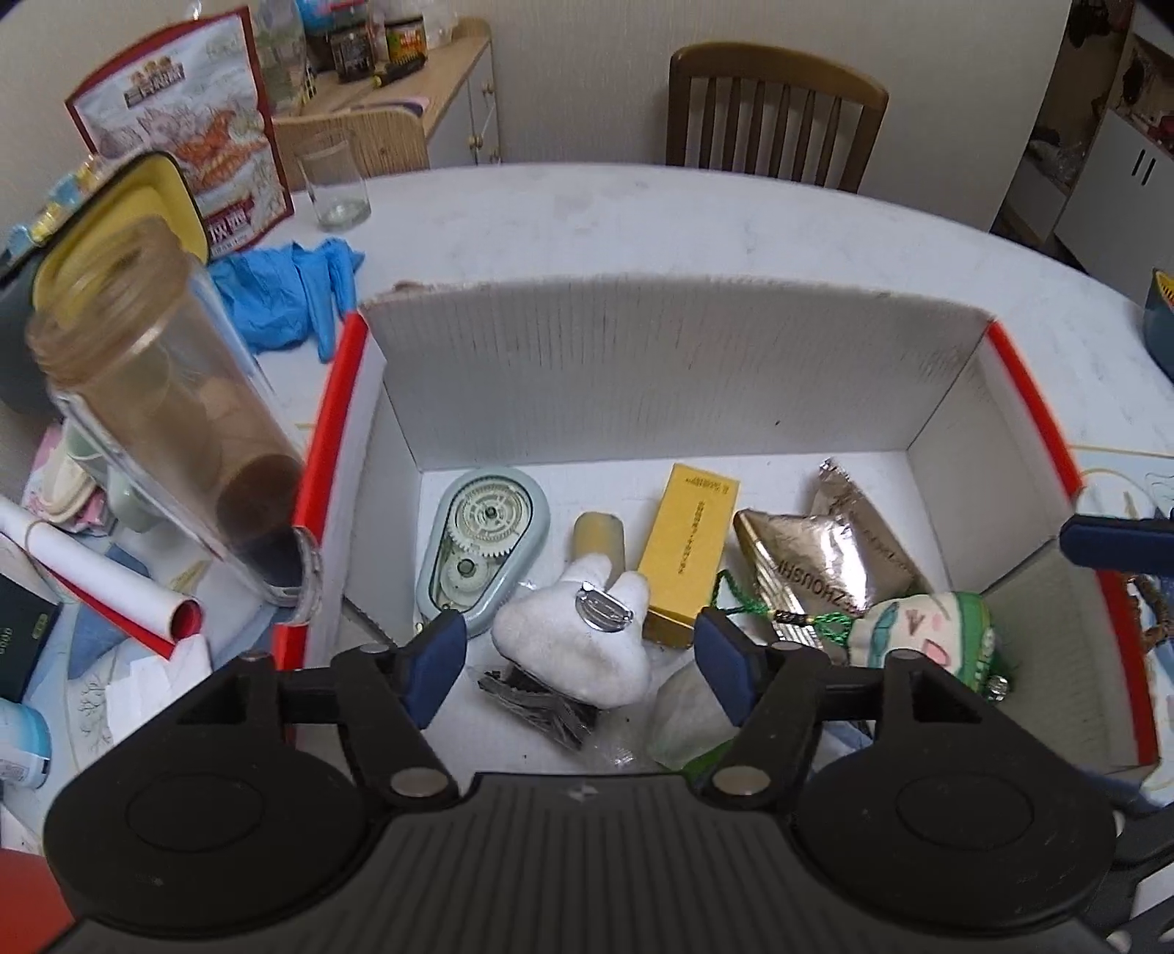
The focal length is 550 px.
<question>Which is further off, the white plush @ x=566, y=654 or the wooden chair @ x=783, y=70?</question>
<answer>wooden chair</answer>
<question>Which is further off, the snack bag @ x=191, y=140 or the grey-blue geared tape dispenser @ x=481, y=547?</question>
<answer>snack bag</answer>
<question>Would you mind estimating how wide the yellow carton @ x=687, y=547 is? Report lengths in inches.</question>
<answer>1.2</answer>
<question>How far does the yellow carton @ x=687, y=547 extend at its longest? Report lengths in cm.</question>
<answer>7.6</answer>
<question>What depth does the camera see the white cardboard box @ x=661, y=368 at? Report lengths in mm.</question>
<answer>227</answer>
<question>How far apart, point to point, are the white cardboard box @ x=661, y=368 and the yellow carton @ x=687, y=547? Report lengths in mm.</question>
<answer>76</answer>
